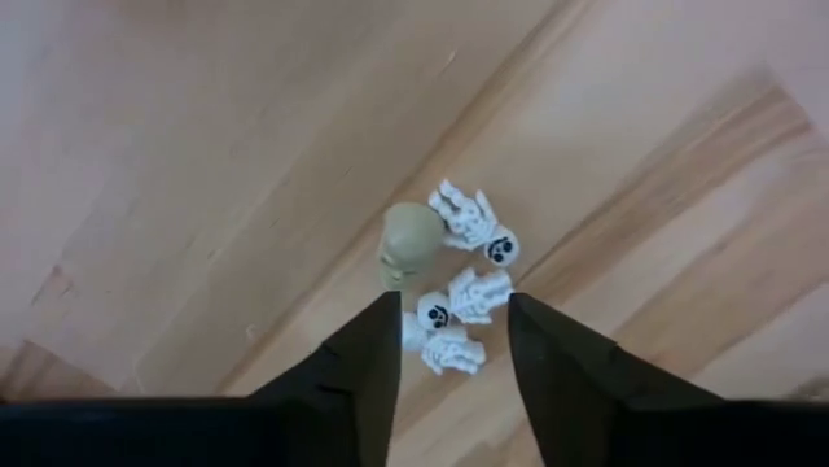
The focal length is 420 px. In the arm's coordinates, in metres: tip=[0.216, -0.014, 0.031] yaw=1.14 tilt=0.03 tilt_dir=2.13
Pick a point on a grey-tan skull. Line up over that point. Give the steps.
Grey-tan skull: at (408, 247)
Where the gripper would land: (445, 256)
Gap right in the image ≈ -0.013 m
Gap up in the image ≈ 0.011 m
Image right, in the arm's axes = (cos(yaw), sin(yaw)) = (cos(1.14), sin(1.14)) = (0.418, 0.909)
Image up, in the arm's axes = (-sin(yaw), cos(yaw)) = (-0.909, 0.418)
Move = gap right · image right + gap up · image up = -0.013 · (0.418, 0.909) + 0.011 · (-0.909, 0.418) = (-0.015, -0.007) m
Target = tip + move = (0.216, -0.014) + (-0.015, -0.007) = (0.201, -0.021) m
Length of the move = √((-0.015)² + (-0.007)²) = 0.017 m
Lined up before the move (within 0.02 m)? 0.017 < 0.02, so yes
